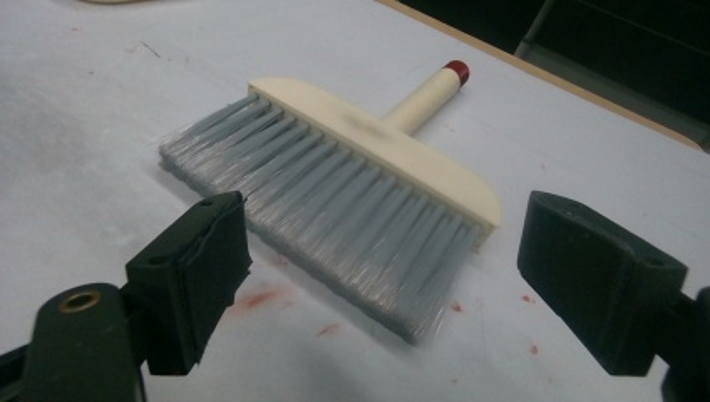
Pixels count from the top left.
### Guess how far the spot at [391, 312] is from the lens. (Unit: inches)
5.7

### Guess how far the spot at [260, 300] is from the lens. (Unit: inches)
5.8

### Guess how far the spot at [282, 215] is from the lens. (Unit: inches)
6.5

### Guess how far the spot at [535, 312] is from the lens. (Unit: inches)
6.8

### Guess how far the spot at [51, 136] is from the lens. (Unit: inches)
7.1

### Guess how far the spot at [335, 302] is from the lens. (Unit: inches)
6.1

